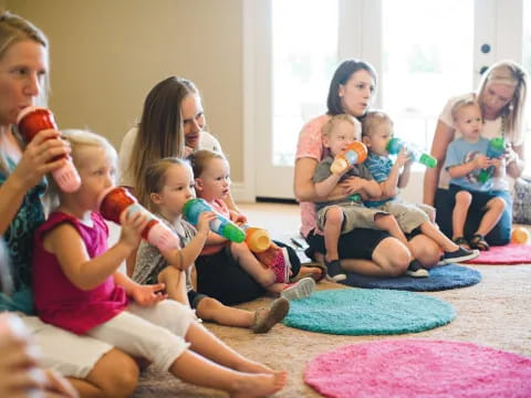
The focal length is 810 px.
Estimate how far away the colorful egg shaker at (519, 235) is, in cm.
333.6
